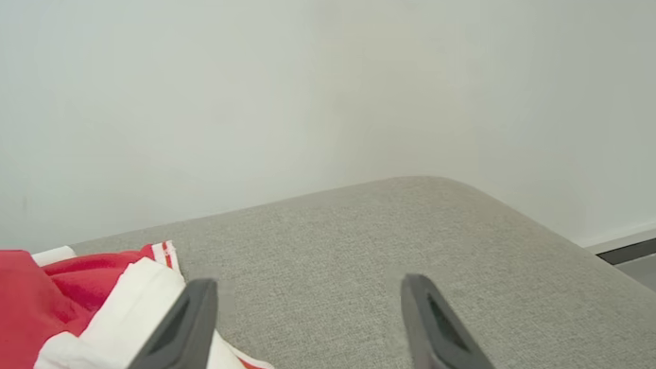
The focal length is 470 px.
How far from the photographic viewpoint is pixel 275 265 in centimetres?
34.0

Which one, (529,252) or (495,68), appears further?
(495,68)

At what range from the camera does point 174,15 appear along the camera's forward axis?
55.5 cm

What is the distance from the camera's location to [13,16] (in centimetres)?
51.3

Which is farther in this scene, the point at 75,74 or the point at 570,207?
the point at 570,207

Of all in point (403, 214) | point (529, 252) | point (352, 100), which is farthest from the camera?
point (352, 100)

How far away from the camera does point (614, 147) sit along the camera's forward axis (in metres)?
0.767

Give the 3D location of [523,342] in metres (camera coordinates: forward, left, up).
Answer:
(0.249, -0.110, -0.088)

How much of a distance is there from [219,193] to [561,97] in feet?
1.680

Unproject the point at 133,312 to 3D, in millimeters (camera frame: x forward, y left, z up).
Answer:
(247, 107, -70)

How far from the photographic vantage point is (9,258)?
0.249m

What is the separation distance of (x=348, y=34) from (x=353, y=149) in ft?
0.456

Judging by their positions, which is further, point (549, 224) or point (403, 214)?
point (549, 224)

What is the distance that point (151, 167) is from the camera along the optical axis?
588mm

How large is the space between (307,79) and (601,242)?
1.970 feet

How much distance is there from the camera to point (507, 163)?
2.371 feet

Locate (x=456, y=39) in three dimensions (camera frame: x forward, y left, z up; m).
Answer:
(0.650, -0.167, 0.185)

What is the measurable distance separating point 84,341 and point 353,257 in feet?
0.624

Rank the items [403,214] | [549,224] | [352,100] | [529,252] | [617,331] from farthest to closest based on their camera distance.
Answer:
[549,224], [352,100], [403,214], [529,252], [617,331]

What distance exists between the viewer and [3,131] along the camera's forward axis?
1.751ft

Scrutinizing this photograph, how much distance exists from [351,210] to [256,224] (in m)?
0.088

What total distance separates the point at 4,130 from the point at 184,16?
23.9 centimetres

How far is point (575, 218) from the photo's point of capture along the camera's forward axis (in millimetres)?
790
